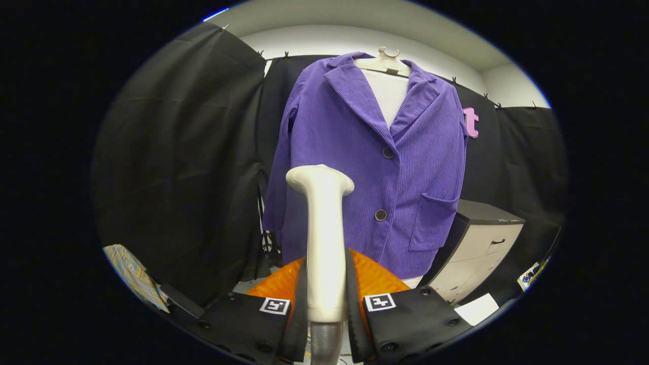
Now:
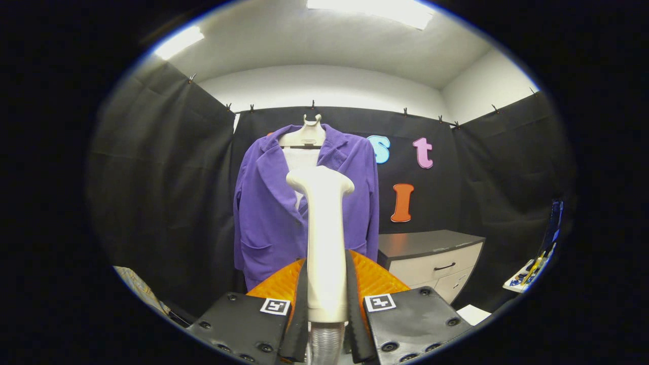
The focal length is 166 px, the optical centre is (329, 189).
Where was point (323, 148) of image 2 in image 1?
[413, 77]
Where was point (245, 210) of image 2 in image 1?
[302, 133]
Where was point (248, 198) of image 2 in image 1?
[307, 118]
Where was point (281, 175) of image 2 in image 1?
[361, 92]
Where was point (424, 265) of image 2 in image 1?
[486, 236]
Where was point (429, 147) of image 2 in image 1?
[476, 118]
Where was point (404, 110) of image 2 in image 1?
[453, 79]
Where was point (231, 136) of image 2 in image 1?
[262, 79]
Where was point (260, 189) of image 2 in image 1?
[329, 106]
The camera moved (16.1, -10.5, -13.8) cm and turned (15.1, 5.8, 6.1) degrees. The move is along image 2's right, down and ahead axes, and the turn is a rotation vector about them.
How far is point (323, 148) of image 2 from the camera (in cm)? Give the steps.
Same point in image 1: (413, 77)
Lens distortion: too large to triangulate
Depth by eye ≈ 50.1 cm
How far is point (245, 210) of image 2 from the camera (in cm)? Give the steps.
Same point in image 1: (302, 133)
Lens distortion: too large to triangulate
Depth by eye ≈ 45.3 cm
